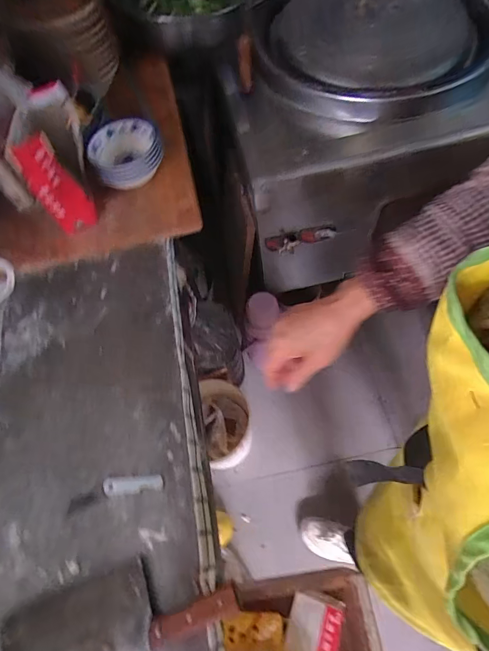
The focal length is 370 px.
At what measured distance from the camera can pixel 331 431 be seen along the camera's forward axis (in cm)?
131.5

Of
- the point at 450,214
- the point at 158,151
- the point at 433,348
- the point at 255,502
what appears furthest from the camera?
the point at 255,502

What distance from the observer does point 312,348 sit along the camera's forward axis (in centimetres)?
43.0

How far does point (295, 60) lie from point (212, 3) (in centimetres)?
27.5

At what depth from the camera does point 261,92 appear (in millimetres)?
968

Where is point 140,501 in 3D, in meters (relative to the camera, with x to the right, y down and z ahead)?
(-0.147, 0.248, 0.526)

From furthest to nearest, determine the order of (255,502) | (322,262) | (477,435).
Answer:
(255,502) → (322,262) → (477,435)

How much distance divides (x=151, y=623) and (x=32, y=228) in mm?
739

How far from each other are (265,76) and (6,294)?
806 mm

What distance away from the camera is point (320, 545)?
1139 mm

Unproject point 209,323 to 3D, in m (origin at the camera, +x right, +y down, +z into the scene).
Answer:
(-0.111, -0.007, 1.172)

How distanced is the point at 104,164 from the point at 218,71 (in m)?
0.604

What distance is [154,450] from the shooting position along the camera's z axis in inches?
21.88

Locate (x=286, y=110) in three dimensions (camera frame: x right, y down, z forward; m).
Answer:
(0.110, -0.559, 0.972)

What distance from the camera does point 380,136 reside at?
854mm

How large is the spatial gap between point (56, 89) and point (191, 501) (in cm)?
72.2

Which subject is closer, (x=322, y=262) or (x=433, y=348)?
(x=433, y=348)

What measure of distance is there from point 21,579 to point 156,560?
18.5 cm

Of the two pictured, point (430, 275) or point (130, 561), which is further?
point (130, 561)

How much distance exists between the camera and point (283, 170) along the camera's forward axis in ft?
2.794

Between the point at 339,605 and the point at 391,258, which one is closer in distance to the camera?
the point at 391,258

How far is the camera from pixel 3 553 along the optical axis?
1.701ft

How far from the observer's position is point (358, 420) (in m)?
1.310
